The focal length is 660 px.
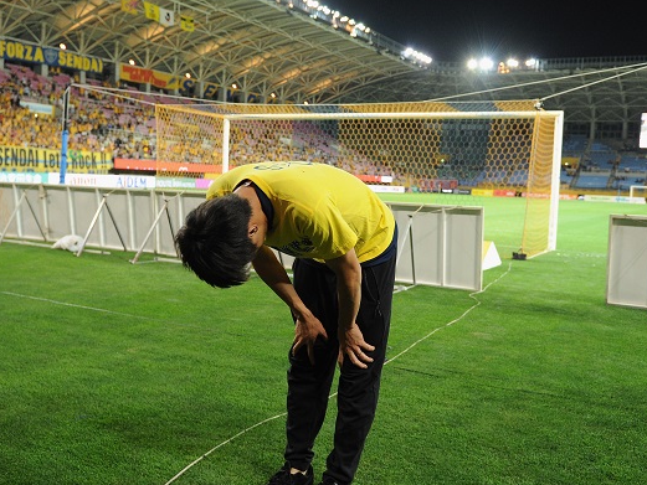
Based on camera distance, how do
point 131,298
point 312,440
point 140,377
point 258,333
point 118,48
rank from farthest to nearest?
point 118,48 > point 131,298 > point 258,333 > point 140,377 > point 312,440

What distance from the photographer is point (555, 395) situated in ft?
14.7

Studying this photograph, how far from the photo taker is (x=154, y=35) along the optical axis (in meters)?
40.3

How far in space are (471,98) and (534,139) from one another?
142ft

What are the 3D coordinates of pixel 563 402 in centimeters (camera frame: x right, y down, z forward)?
(156, 104, 434)

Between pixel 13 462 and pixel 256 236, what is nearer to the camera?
pixel 256 236

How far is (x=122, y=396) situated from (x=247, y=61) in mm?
44857

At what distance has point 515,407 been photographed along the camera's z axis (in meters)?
4.20

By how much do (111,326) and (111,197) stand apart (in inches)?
204

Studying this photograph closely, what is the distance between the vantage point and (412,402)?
166 inches

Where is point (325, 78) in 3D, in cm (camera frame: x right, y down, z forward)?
(18, -1318, 5230)

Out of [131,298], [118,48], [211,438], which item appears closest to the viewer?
[211,438]

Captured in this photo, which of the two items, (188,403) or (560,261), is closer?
(188,403)

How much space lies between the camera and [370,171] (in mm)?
28362

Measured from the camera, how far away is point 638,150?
2214 inches

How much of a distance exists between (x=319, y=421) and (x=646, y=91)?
55402mm

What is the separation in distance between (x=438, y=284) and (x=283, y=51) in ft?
129

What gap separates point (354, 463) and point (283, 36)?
42481 millimetres

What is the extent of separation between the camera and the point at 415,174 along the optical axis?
1175 inches

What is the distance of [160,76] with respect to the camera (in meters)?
44.4

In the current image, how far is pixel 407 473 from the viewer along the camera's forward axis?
3216mm

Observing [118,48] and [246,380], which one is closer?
[246,380]

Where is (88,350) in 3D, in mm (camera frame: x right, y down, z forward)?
(-1868, 858, 5186)
